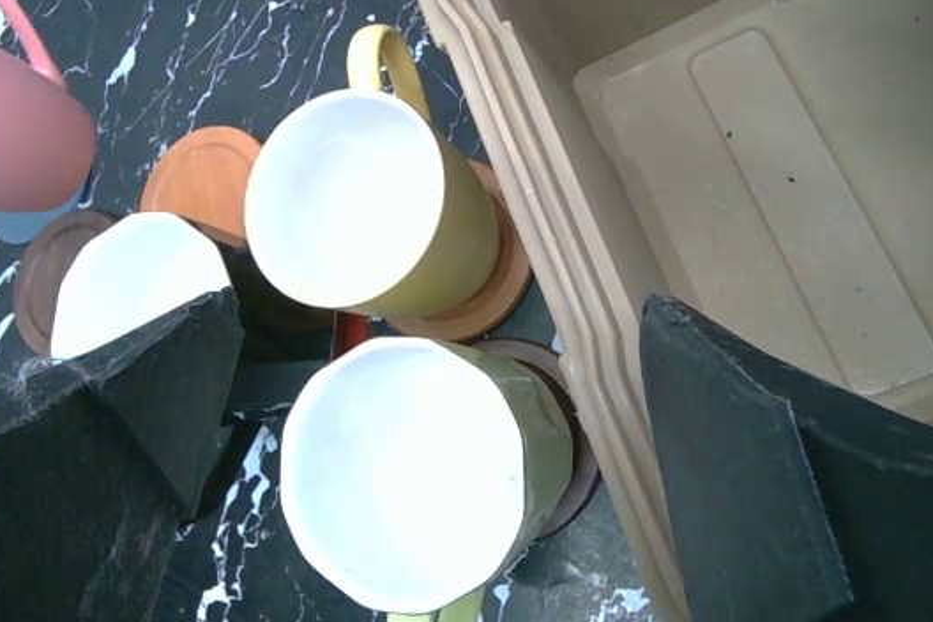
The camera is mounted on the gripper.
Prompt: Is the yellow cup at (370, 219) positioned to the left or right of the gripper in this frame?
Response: left

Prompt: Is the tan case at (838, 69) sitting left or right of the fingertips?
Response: right

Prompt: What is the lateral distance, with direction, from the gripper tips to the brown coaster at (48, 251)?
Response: left by 24.2cm

